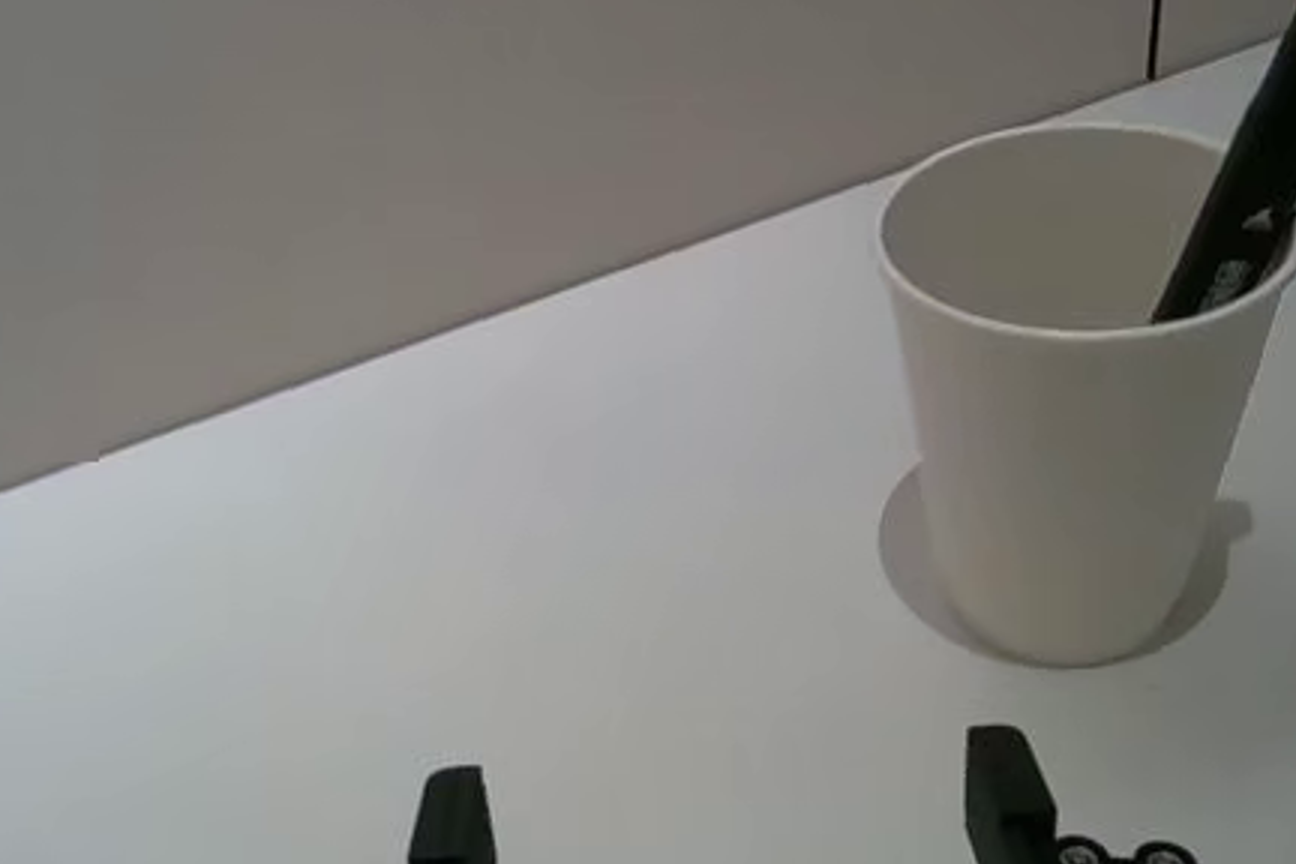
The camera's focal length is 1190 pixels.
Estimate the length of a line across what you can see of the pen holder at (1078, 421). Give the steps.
Real size: about 12.8 cm
Edges: (957, 614), (1133, 126)
Size in the image = sqrt((1133 - 957)^2 + (614 - 126)^2) = 519 px
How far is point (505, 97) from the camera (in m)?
0.42
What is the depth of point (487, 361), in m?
0.44
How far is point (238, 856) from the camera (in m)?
0.29
